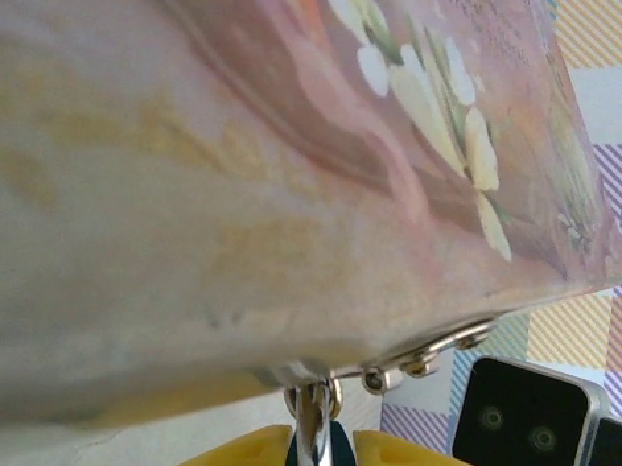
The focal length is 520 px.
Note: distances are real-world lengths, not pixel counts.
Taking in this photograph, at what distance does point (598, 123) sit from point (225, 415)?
1.776ft

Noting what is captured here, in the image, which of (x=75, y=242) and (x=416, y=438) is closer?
(x=75, y=242)

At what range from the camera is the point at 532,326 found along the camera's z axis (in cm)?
62.5

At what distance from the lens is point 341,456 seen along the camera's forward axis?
7.4 cm

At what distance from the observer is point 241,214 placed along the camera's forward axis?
56 millimetres

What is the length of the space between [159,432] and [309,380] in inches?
8.36

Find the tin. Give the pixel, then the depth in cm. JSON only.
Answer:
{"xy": [169, 140], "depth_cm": 5.2}

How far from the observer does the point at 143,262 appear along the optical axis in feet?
0.159

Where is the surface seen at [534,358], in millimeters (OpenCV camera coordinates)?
(275, 155, 624)

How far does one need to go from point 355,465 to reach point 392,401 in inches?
25.84

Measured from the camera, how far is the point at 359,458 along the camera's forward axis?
0.246 ft

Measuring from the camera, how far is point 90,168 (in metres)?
0.047

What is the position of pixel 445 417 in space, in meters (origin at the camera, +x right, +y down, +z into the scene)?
(0.177, 0.243, 0.663)

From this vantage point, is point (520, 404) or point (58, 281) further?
point (520, 404)

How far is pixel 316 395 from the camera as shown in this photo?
7.1cm

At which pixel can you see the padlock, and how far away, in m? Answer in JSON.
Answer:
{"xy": [316, 442], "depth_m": 0.071}

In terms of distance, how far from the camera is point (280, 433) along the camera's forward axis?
8.5cm

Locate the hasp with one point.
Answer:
(428, 358)

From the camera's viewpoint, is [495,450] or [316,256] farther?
[495,450]

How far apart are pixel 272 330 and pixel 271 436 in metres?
0.035
